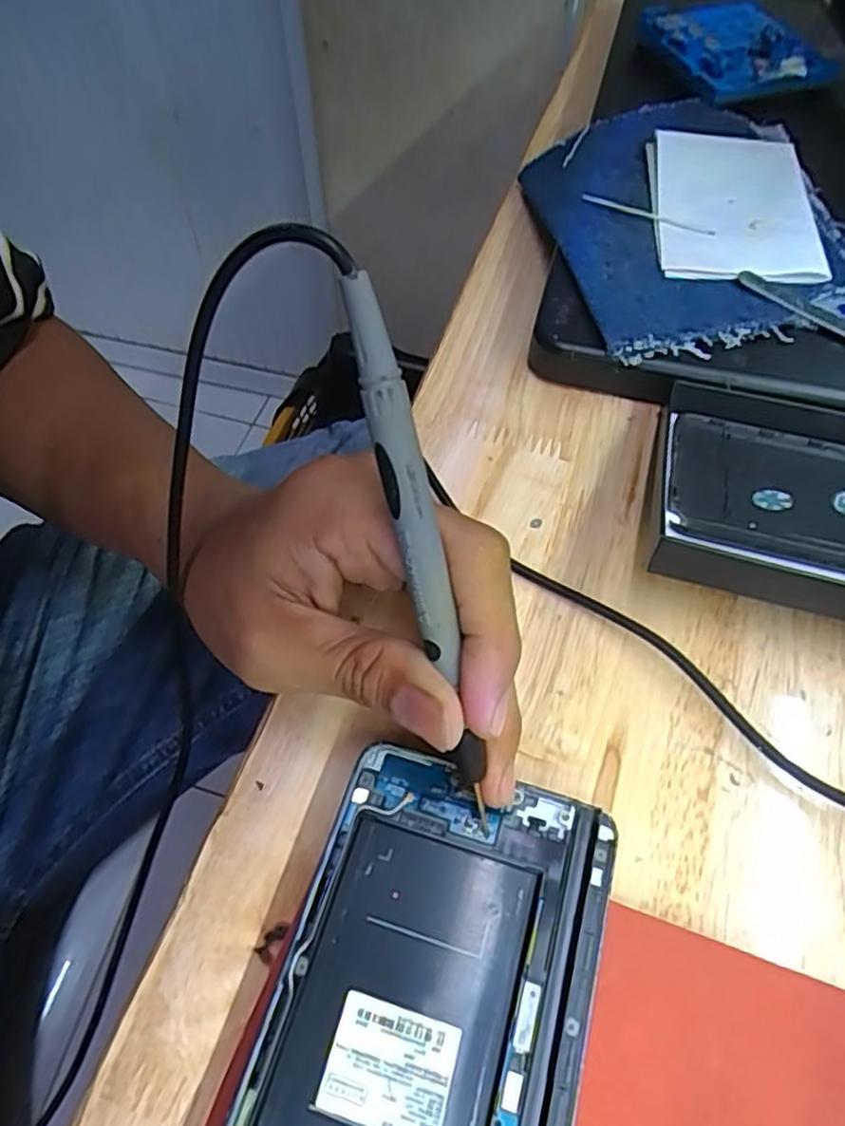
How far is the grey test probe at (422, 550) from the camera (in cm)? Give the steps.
Edge pixels: (355, 271), (486, 821)
Actual span: about 13.4 cm
Span in pixels = sqrt((486 - 355)^2 + (821 - 271)^2) = 565 px
Focal length: about 700 px
Depth = focal length * actual span / span in pixels = 700 * 13.4 / 565 = 16.6 cm
